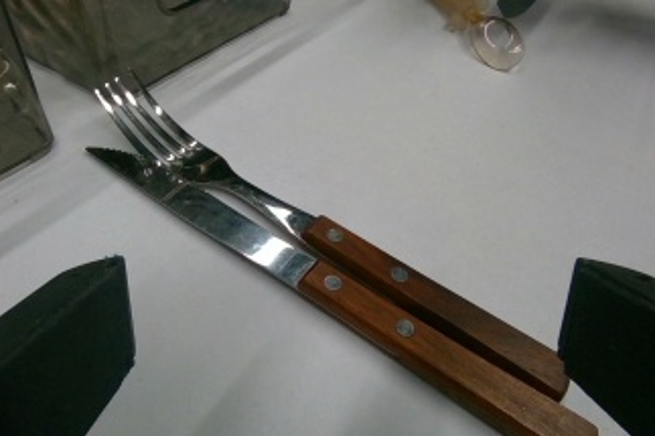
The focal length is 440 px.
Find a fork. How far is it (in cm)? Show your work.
Position in the image: (171, 149)
Edge pixels: (96, 90), (560, 395)
Apparent span = √((560 - 96)² + (395 - 90)²) = 555 px
Real span ≈ 21.8 cm
Distance = focal length × real span / apparent span = 440 × 21.8 / 555 = 17.3 cm
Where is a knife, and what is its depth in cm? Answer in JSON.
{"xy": [528, 416], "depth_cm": 12.6}
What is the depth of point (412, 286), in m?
0.150
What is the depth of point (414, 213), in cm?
18.7
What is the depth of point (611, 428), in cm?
13.7
